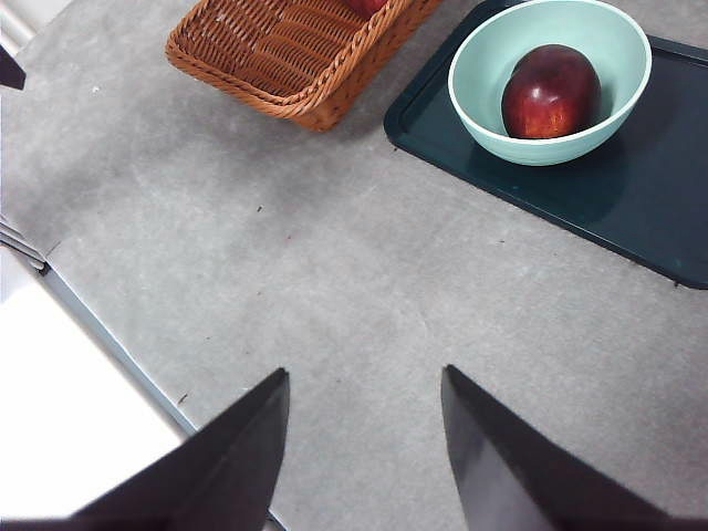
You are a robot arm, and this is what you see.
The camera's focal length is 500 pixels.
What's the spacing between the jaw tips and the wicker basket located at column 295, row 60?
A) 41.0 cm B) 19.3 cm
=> A)
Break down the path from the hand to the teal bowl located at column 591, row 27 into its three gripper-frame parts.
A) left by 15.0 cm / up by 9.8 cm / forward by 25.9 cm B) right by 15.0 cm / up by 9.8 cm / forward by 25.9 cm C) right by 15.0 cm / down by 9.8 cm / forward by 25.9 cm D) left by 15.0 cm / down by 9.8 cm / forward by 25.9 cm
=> B)
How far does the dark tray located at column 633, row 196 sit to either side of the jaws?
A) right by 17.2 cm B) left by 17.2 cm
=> A)
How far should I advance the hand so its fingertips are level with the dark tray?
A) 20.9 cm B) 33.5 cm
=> A)
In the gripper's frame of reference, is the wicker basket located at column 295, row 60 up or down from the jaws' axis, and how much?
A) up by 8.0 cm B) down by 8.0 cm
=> A)
